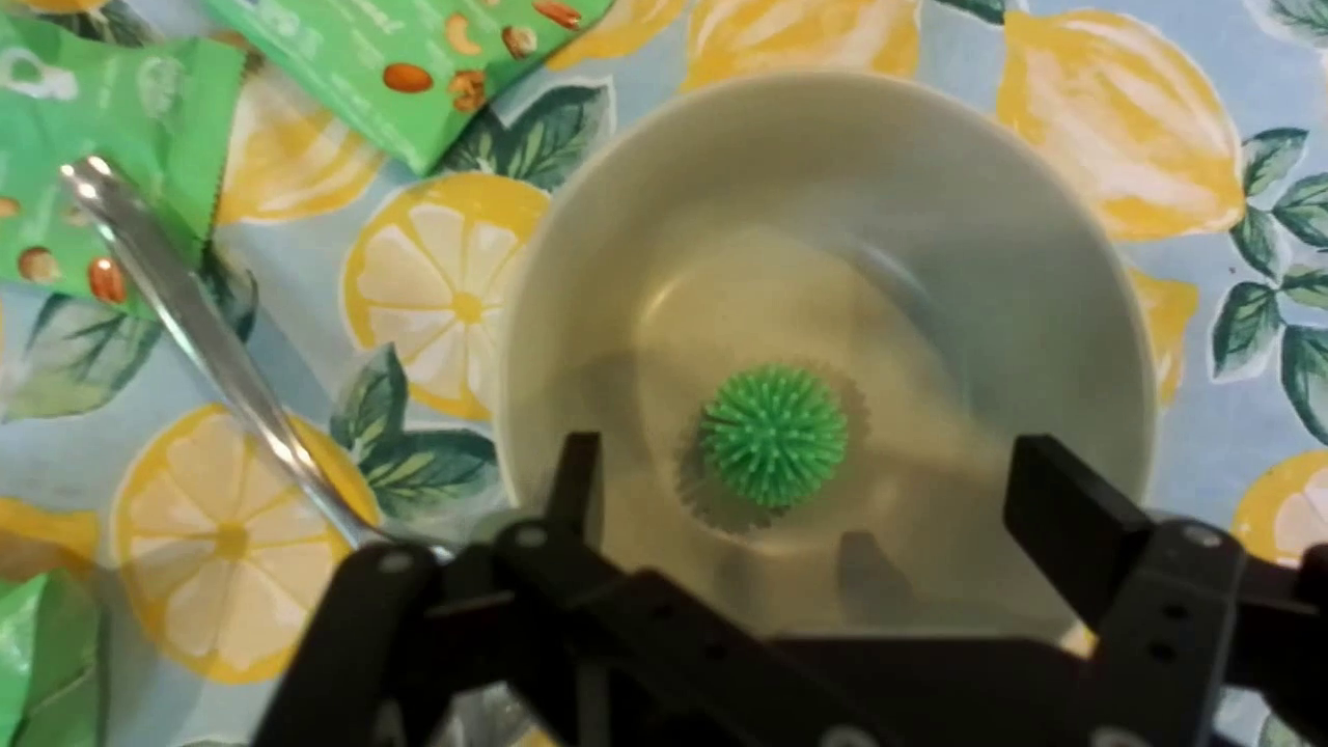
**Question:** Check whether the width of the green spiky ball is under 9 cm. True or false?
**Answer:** true

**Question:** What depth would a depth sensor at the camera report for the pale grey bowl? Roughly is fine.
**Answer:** 18 cm

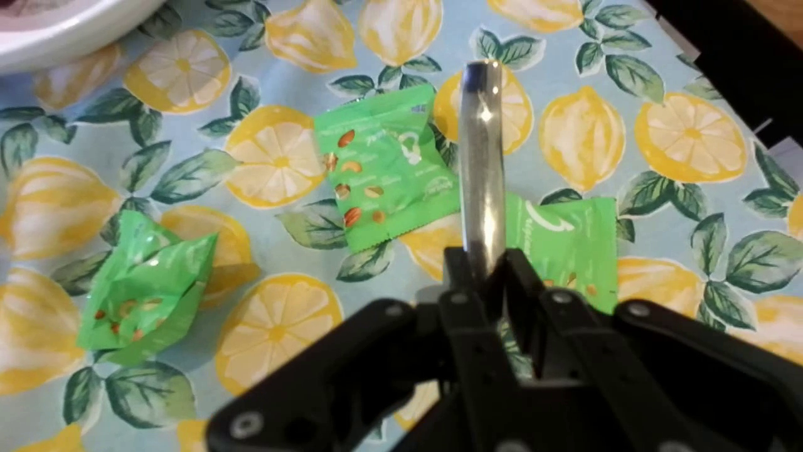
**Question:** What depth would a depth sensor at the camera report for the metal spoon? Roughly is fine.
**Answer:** 16 cm

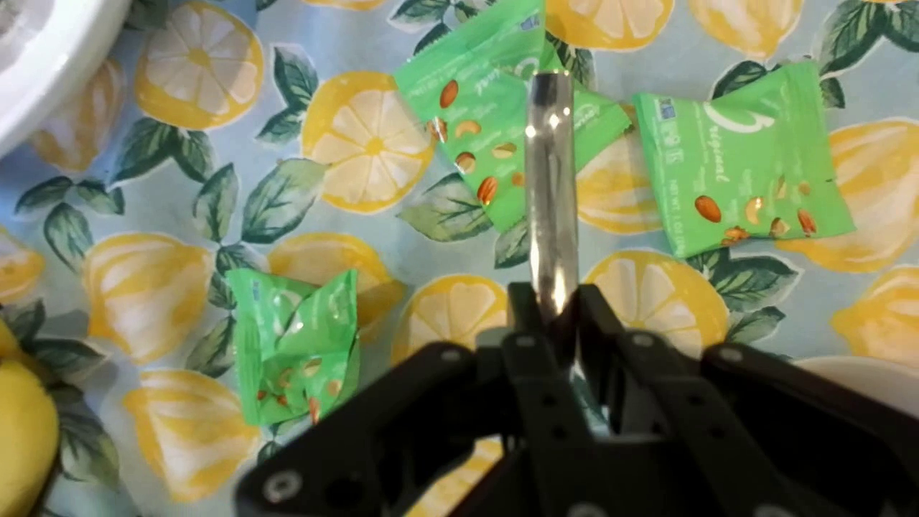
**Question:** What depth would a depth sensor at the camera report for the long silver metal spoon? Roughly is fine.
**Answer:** 16 cm

